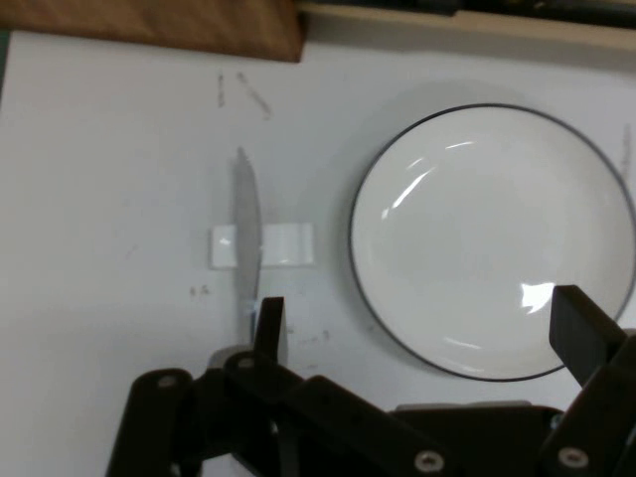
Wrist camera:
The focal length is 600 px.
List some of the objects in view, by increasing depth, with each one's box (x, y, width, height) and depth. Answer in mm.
1. brown wooden board: [0, 0, 303, 62], 412 mm
2. white plate: [350, 104, 285, 277], 421 mm
3. silver knife: [234, 147, 28, 197], 443 mm

